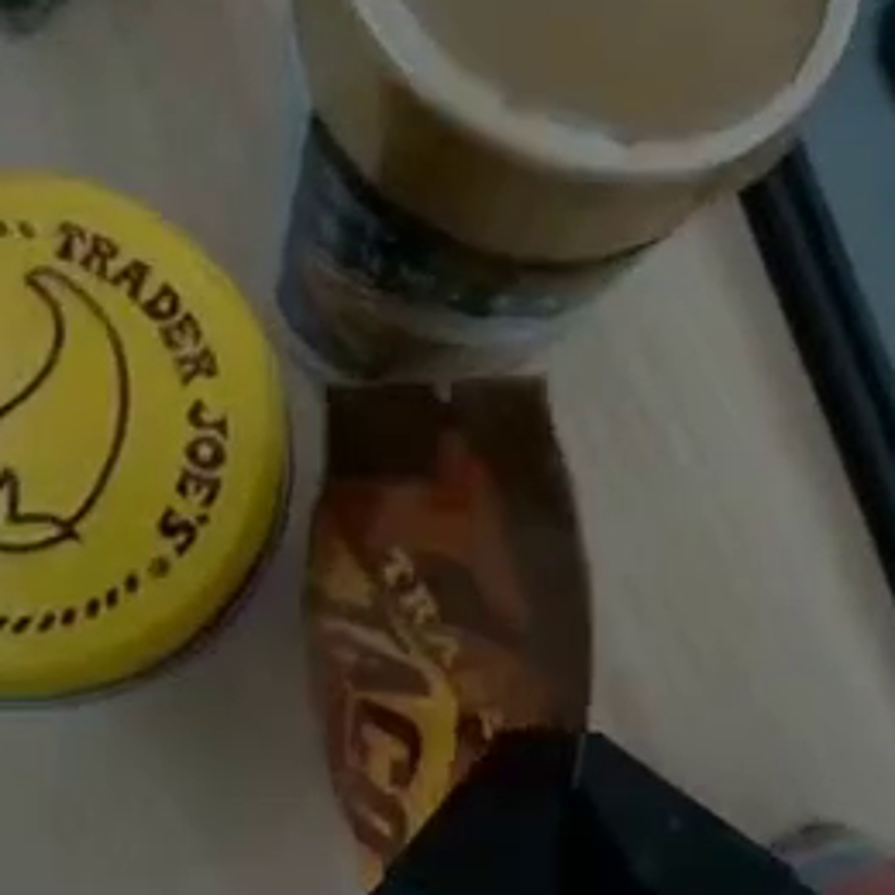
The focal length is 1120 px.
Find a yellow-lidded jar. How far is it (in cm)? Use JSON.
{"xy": [12, 432], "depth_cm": 9.5}
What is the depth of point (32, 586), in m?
0.095
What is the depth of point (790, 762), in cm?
22.7
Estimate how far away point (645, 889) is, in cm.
7.3
